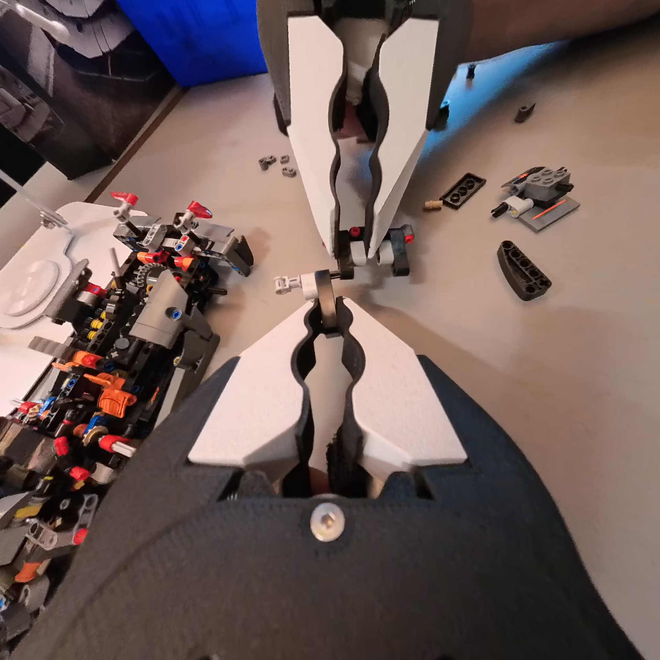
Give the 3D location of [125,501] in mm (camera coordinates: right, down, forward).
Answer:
(-41, 34, 56)

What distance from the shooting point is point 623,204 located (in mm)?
173

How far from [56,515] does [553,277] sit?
1.011 feet

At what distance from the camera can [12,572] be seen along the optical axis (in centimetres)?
15.1

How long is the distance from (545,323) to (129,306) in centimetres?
26.6

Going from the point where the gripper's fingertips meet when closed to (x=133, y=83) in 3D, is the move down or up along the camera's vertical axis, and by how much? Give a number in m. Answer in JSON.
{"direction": "up", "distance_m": 0.307}

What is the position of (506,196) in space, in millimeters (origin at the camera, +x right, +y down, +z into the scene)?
(126, -95, 197)

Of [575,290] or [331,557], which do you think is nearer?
[331,557]

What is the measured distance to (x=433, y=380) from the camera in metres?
0.084

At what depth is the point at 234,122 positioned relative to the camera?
328 mm

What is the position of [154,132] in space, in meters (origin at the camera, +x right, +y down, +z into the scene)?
(-0.232, -0.262, 0.366)

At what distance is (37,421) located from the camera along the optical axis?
17.7cm

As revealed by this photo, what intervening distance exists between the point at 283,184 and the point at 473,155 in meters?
0.162

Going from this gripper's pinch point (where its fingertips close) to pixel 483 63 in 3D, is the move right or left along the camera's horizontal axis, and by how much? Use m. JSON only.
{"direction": "right", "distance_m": 0.146}

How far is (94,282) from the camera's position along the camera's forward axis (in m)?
0.260

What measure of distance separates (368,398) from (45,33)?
1.581 ft

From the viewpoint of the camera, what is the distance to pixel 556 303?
15.9 cm

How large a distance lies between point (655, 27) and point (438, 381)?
383 mm

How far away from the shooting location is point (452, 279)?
0.591 feet

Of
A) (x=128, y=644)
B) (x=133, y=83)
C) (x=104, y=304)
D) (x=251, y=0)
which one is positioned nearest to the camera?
(x=128, y=644)

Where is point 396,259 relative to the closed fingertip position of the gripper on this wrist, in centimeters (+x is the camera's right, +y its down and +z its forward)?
(3.7, -2.4, 0.5)

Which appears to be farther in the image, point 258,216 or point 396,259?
point 258,216

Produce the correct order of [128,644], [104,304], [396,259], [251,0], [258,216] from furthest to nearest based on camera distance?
1. [251,0]
2. [258,216]
3. [104,304]
4. [396,259]
5. [128,644]

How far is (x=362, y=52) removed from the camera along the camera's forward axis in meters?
0.142

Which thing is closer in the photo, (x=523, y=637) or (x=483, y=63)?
(x=523, y=637)

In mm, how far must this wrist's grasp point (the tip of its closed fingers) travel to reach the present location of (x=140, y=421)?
147
